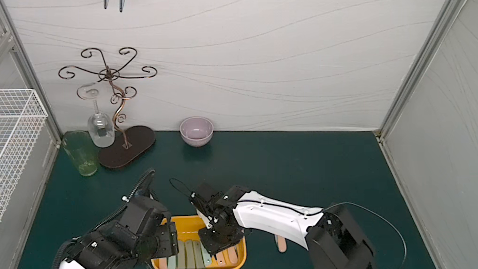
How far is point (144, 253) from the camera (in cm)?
61.0
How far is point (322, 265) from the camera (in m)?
0.550
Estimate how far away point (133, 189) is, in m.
0.584
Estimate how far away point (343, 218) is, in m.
0.568
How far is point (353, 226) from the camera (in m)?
0.580
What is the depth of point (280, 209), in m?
0.635
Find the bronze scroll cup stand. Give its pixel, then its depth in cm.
(128, 147), 117.9 cm
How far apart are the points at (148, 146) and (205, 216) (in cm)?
47.8
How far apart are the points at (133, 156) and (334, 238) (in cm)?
73.9
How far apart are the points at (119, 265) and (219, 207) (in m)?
0.253
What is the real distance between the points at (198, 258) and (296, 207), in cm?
39.5
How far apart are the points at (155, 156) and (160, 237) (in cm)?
56.2
